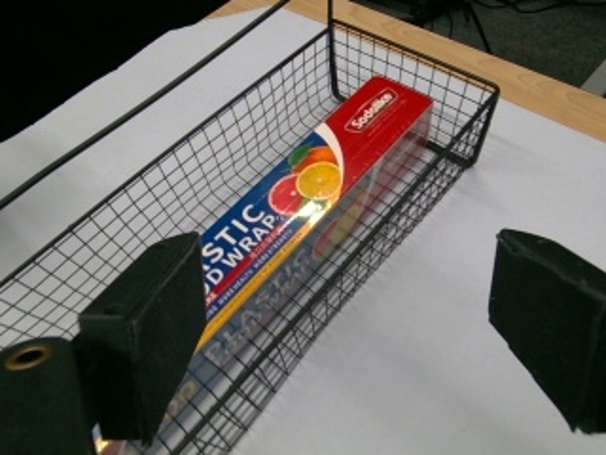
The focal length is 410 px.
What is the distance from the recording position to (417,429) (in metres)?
0.232

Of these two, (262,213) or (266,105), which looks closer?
(262,213)

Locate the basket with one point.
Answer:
[466,118]

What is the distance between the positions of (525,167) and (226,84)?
11.28 inches

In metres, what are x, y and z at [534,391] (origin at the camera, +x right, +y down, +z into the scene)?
(0.135, 0.096, 0.235)

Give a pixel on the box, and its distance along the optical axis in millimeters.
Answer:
[320, 184], 258 millimeters

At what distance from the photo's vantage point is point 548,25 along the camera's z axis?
147.4 centimetres

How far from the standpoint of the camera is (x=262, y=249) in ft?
0.779

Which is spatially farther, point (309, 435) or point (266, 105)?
point (266, 105)

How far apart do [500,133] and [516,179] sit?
0.048m

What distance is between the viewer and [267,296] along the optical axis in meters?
0.246

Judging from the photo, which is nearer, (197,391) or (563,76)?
(197,391)

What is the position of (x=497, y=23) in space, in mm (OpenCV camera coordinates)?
(725, -760, 1509)

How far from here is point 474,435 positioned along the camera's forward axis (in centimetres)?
22.7

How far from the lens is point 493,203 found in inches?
11.95

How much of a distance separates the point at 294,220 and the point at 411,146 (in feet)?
0.381

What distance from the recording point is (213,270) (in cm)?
23.5

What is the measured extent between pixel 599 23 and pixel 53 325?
188.5 centimetres

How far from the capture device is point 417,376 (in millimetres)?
247
